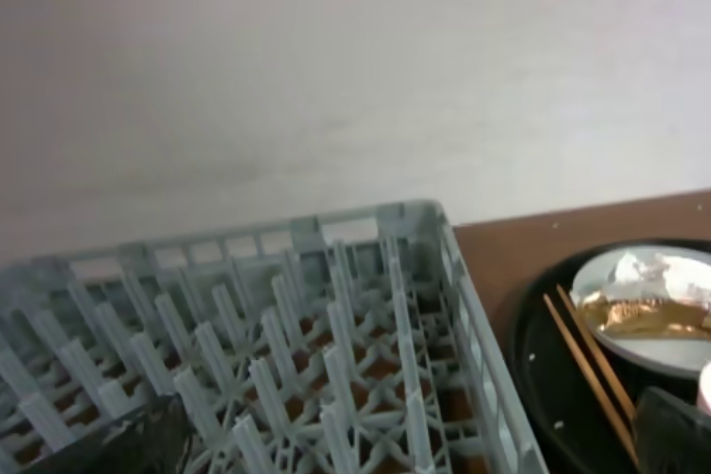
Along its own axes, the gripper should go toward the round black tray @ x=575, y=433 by 12 centimetres right and 20 centimetres down.
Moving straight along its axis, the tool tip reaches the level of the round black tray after 18 centimetres.
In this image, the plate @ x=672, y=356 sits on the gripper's right.
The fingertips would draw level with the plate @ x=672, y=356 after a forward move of 24 centimetres.
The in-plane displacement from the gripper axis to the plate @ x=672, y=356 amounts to 22 centimetres right and 18 centimetres down.
